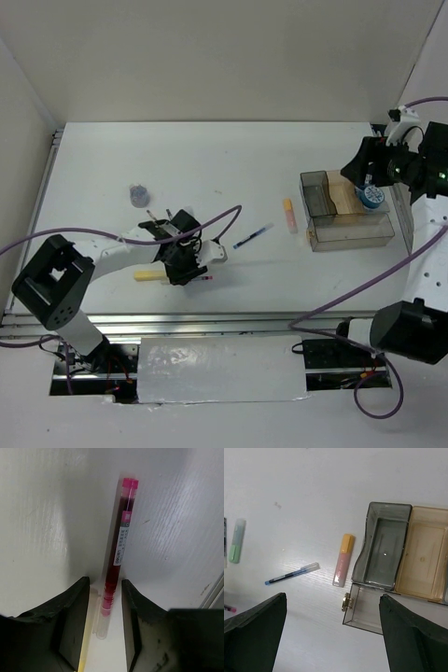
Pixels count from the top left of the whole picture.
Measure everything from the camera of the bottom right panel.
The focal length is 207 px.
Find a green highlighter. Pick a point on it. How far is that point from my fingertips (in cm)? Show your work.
Where the fingertips would meet: at (332, 597), depth ≈ 14.9 cm
Green highlighter: at (236, 540), depth ≈ 53.5 cm
Ahead = object depth − fingertip depth = 53.5 − 14.9 = 38.6 cm
Right of the fingertips ≈ -26.5 cm
Down from the fingertips ≈ -9.9 cm
Distance = √(ahead² + right² + down²) = √(38.6² + (-26.5)² + (-9.9)²) = 47.9 cm
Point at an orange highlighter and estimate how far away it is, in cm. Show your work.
Position in the image: (344, 560)
Edge pixels: (338, 585), (350, 534)
Span in the image = √((350 − 338)² + (585 − 534)²) = 52 px
True span ≈ 11.5 cm
Depth = focal length × true span ÷ span in the image = 207 × 11.5 ÷ 52 = 45.8 cm
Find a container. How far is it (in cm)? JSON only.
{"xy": [414, 562], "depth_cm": 41.6}
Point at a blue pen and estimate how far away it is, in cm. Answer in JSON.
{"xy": [292, 574], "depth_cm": 48.3}
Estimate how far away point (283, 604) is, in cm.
14.5
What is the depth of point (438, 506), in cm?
42.0
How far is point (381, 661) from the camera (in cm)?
40.9
